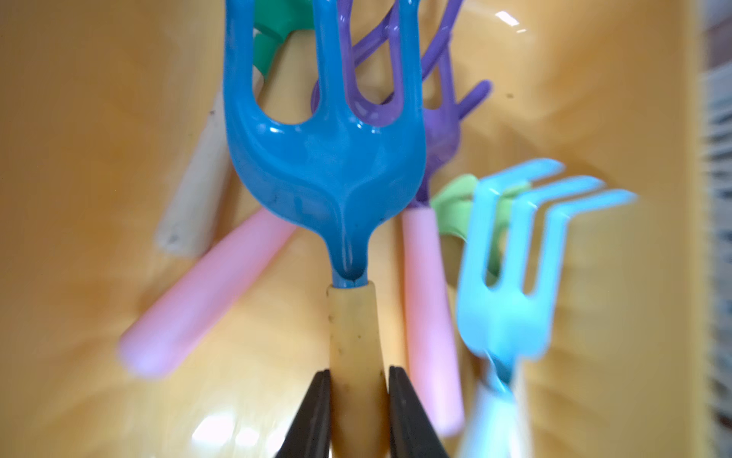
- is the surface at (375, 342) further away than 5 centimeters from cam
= Yep
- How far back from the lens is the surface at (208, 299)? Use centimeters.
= 10.8
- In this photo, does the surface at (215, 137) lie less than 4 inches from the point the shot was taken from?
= Nope
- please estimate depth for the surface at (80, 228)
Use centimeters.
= 9.7
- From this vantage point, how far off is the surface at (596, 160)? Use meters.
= 0.129
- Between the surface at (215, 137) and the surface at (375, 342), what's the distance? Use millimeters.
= 112
